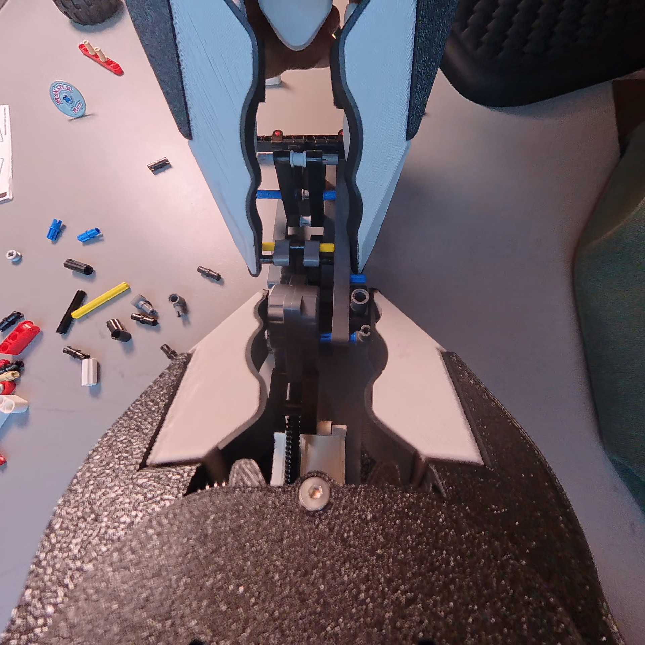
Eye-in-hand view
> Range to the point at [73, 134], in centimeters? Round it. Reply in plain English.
The distance between the lens and the point at [73, 134] is 23 cm.
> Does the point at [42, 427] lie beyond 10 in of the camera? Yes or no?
no
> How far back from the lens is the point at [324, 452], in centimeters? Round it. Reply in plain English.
In camera coordinates, the point at [324, 452] has a depth of 14 cm.
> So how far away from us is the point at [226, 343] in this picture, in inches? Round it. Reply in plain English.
The range from the camera to the point at [226, 343] is 4 in.
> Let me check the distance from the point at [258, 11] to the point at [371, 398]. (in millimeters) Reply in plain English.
A straight line from the point at [258, 11] to the point at [371, 398] would be 155 mm long.
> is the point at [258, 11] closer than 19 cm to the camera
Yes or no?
yes
